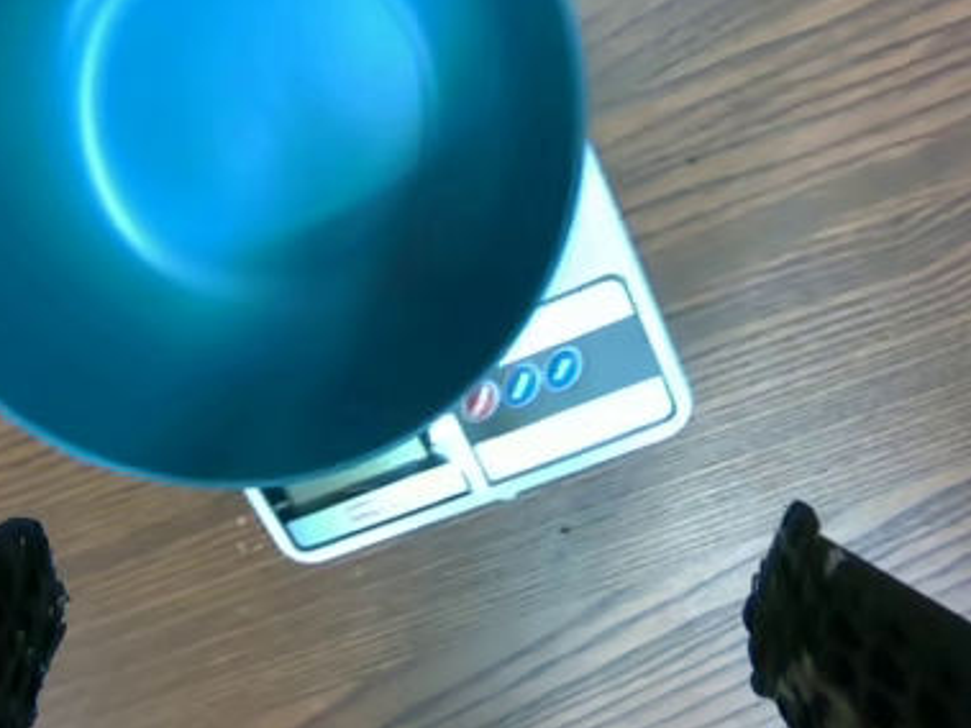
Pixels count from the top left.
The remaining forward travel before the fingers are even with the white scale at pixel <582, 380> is 155 millimetres.
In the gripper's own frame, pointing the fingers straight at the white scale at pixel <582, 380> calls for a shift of 53 millimetres to the right and 77 millimetres down.
